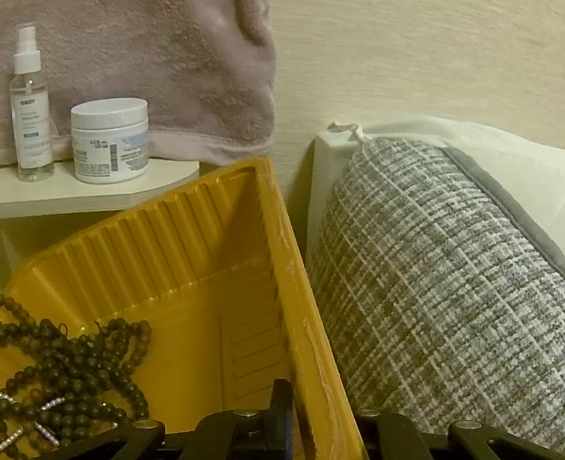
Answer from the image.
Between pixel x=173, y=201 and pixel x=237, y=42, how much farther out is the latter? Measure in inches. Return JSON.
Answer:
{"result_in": 1.9}
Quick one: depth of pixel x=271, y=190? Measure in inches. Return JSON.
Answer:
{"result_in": 9.1}
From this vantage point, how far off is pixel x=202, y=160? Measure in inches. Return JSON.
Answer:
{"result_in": 15.5}
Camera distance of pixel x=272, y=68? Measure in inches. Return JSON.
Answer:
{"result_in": 15.0}
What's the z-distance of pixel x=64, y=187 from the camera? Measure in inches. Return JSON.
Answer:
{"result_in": 13.0}
